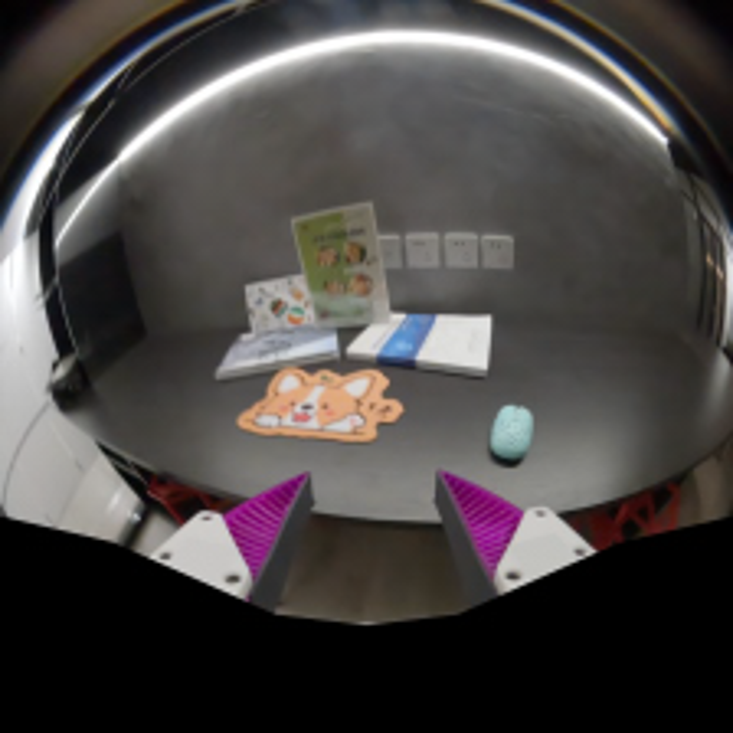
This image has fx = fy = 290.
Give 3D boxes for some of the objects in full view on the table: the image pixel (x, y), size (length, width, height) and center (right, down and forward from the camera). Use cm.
1. light blue computer mouse: [512, 433]; [8.6, 6.0, 3.6]; [20.6, 9.5, 36.6] cm

